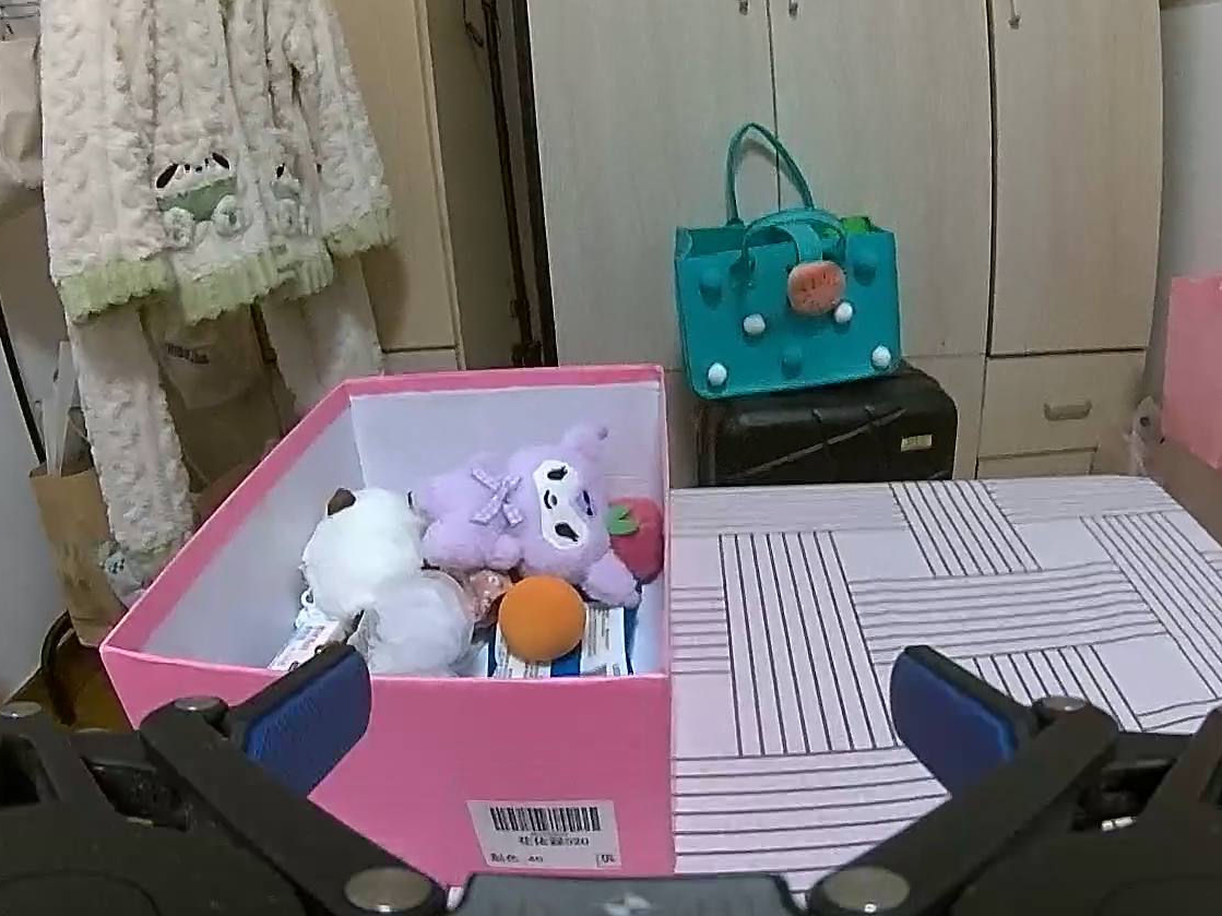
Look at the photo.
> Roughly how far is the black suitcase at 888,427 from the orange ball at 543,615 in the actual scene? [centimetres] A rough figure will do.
80 centimetres
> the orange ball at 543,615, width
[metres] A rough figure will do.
0.04 metres
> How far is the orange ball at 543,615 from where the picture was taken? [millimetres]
371 millimetres
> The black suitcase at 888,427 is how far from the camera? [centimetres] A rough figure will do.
105 centimetres
